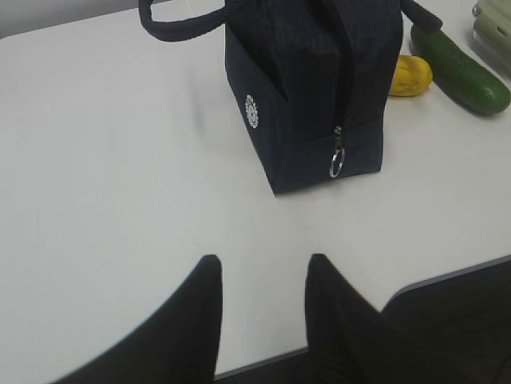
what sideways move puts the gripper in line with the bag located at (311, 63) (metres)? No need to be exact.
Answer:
0.04 right
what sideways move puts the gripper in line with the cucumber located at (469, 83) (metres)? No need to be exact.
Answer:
0.24 right
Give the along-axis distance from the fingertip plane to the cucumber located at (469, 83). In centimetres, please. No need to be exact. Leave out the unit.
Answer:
36
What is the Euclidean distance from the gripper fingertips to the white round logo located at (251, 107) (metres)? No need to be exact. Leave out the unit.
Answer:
0.30
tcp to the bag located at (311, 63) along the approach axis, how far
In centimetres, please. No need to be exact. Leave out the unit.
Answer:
21
